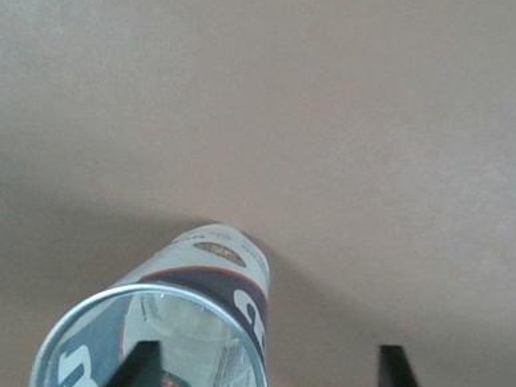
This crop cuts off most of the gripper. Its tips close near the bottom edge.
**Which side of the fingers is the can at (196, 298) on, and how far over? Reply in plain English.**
The left/right gap between the gripper fingers and the can measures 0.029 m to the left.

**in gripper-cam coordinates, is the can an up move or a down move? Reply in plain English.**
For the jaws to point directly at the can, the camera frame direction is up.

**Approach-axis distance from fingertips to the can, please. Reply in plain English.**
The remaining forward travel before the fingers are even with the can is 0.027 m.

